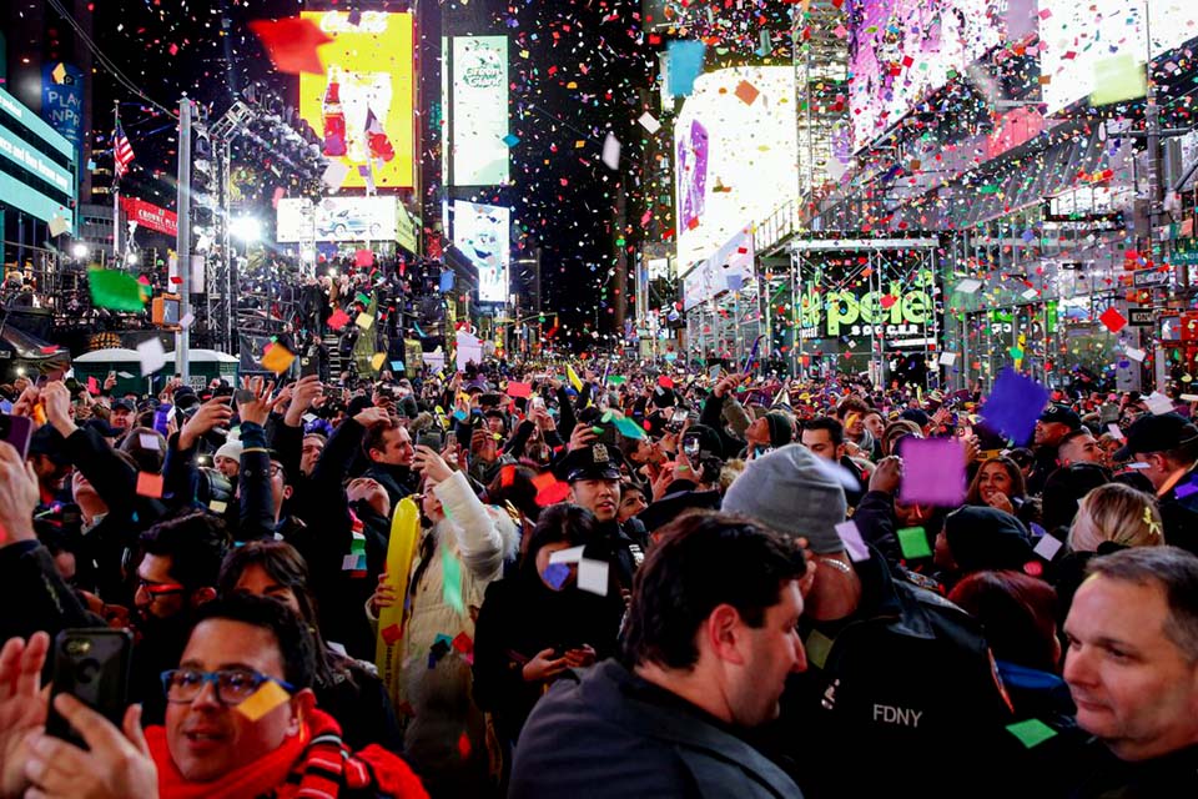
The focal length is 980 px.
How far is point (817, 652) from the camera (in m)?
2.691
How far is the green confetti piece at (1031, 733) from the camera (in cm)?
247.9
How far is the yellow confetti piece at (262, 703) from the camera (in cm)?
212.9
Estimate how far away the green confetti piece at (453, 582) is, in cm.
420.1
